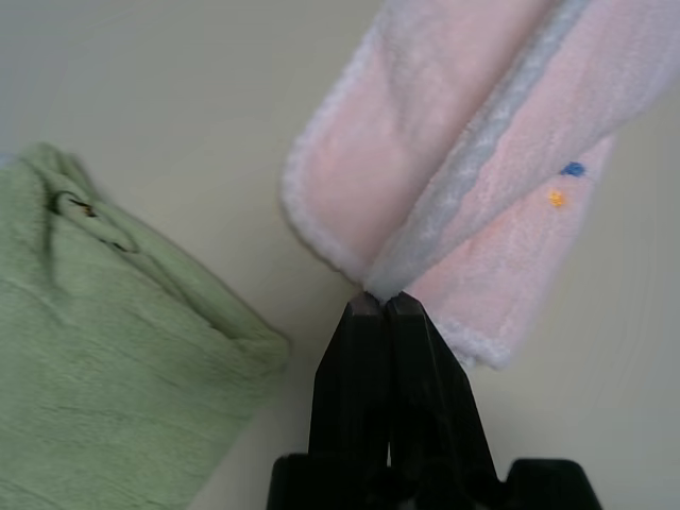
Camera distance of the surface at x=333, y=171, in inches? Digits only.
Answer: 7.8
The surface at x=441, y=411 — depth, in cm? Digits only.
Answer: 7.1
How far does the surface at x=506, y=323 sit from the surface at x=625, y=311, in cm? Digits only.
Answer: 5.0
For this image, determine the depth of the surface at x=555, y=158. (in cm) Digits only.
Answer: 15.9
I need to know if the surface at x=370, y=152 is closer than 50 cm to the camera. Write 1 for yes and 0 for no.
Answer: 1
